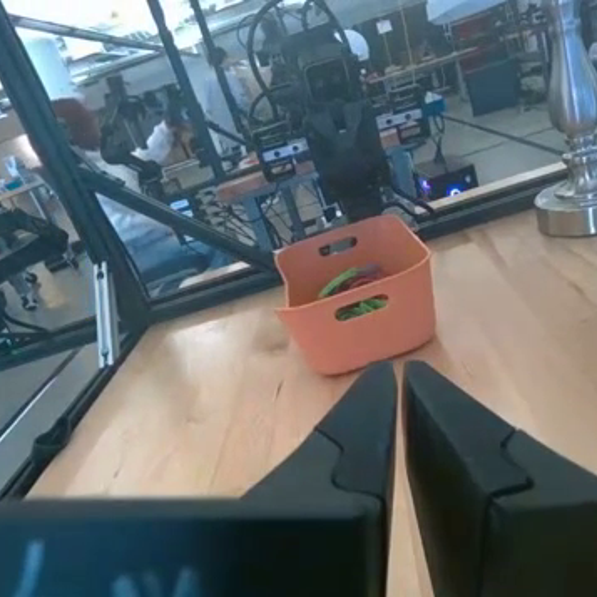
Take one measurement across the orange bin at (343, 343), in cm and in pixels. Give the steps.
Physical span ≈ 13.0 cm
Opposite edges: (281, 320), (430, 271)
Span in the image = √((430 − 281)² + (320 − 271)²) = 157 px
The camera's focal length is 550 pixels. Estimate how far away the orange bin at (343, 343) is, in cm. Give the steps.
Depth = focal length × physical span ÷ span in the image = 550 × 13.0 ÷ 157 = 45.5 cm
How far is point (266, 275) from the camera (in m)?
0.782
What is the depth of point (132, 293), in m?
0.773
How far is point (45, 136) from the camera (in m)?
0.688
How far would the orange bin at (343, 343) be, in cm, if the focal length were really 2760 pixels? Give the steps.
Depth = focal length × physical span ÷ span in the image = 2760 × 13.0 ÷ 157 = 228.5 cm
